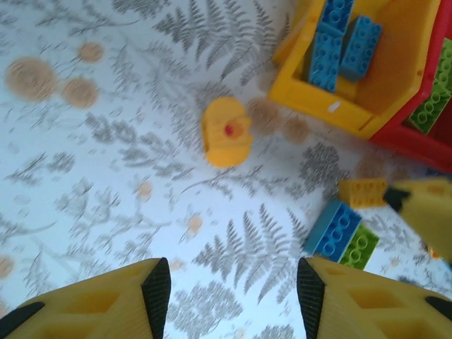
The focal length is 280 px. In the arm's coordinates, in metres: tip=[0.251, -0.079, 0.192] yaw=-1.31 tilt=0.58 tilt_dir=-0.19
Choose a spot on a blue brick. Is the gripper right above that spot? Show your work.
Blue brick: at (335, 229)
Spot straight below the gripper: (181, 216)
Offset right in the image ≈ 0.154 m
Offset up in the image ≈ -0.017 m
Image right, in the arm's axes = (cos(yaw), sin(yaw)) = (cos(-1.31), sin(-1.31)) = (0.258, -0.966)
Image up, in the arm's axes = (-sin(yaw), cos(yaw)) = (0.966, 0.258)
Move = offset right × image right + offset up × image up = 0.154 × (0.258, -0.966) + (-0.017) × (0.966, 0.258) = (0.023, -0.153) m
Target = tip + move = (0.251, -0.079) + (0.023, -0.153) = (0.274, -0.232) m
Length of the move = √(0.023² + (-0.153)²) = 0.155 m
Lined up (within 0.02 m)? 0.155 ≥ 0.02, so no
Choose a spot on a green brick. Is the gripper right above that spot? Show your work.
Green brick: at (363, 244)
Spot straight below the gripper: (181, 216)
Offset right in the image ≈ 0.191 m
Offset up in the image ≈ -0.036 m
Image right, in the arm's axes = (cos(yaw), sin(yaw)) = (cos(-1.31), sin(-1.31)) = (0.258, -0.966)
Image up, in the arm's axes = (-sin(yaw), cos(yaw)) = (0.966, 0.258)
Move = offset right × image right + offset up × image up = 0.191 × (0.258, -0.966) + (-0.036) × (0.966, 0.258) = (0.015, -0.194) m
Target = tip + move = (0.251, -0.079) + (0.015, -0.194) = (0.266, -0.273) m
Length of the move = √(0.015² + (-0.194)²) = 0.195 m
Lined up (within 0.02 m)? 0.195 ≥ 0.02, so no
